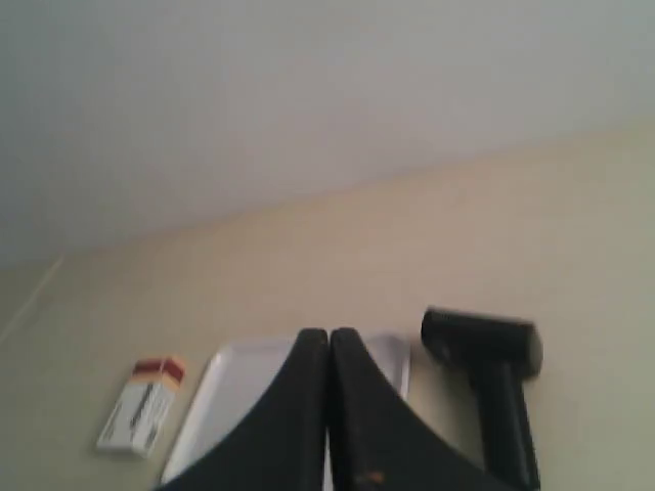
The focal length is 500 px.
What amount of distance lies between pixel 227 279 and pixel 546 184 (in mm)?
461

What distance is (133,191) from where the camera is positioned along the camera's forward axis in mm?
892

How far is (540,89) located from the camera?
648 mm

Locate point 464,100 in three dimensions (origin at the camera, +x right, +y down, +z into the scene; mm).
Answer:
(184, -167, 674)

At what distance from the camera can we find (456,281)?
0.575 metres

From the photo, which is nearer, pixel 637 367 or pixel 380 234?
pixel 637 367

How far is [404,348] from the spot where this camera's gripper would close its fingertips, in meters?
0.426

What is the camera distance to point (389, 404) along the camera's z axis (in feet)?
0.274

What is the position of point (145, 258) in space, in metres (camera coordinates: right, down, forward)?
(-0.325, 0.058, 0.914)

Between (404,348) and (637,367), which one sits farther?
(404,348)

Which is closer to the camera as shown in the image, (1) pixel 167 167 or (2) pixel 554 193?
(2) pixel 554 193

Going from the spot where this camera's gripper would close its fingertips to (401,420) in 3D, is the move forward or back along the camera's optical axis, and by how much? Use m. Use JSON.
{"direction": "back", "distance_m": 0.041}

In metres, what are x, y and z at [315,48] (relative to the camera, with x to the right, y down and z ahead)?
(-0.013, -0.228, 0.649)

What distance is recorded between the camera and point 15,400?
0.759 m

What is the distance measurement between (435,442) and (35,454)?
747 millimetres

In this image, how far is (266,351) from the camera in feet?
2.015

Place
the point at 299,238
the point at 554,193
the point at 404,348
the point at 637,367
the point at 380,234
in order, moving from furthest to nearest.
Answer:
the point at 299,238, the point at 380,234, the point at 554,193, the point at 404,348, the point at 637,367

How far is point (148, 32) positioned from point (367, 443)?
2.301ft

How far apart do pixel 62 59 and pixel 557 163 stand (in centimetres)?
68.8

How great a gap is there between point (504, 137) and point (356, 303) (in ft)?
1.039

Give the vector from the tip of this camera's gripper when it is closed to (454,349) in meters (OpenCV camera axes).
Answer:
(0.112, 0.074, 0.324)

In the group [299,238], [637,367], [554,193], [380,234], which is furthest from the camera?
[299,238]

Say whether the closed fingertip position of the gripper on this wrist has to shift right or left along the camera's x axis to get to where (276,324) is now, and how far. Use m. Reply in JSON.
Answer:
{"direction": "left", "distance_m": 0.064}

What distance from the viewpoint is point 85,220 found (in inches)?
38.32

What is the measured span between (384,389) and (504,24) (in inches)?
23.84

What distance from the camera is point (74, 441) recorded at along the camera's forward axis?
64.1 centimetres

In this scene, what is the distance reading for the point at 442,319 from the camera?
0.456 meters
